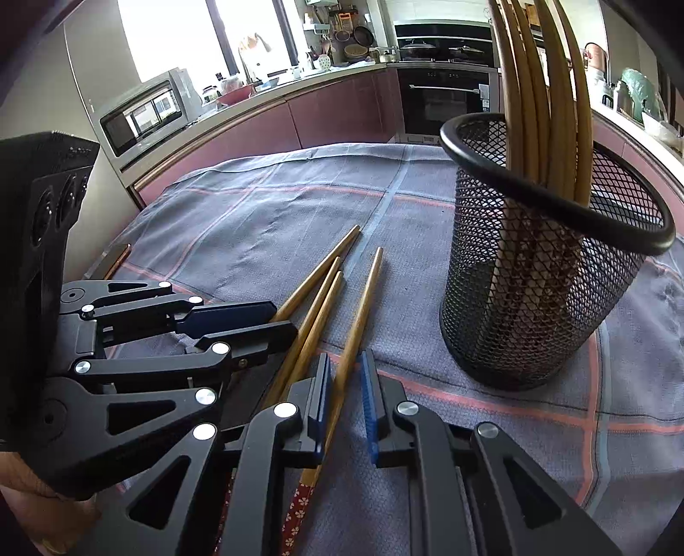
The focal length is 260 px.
The depth at pixel (276,285) is 17.7 cm.
The camera's distance to pixel (211,163) is greater than its distance to pixel (461,342) by 57.0 cm.
Along the camera's viewing axis, pixel (320,475) is 9.7 cm out.
From the camera's viewpoint, the farther of pixel (166,365) and pixel (257,179) is pixel (257,179).
By my estimate, pixel (261,422) is 7.1 cm from the camera.
The vector from pixel (261,422) to pixel (211,163) has a length of 86.0 cm.
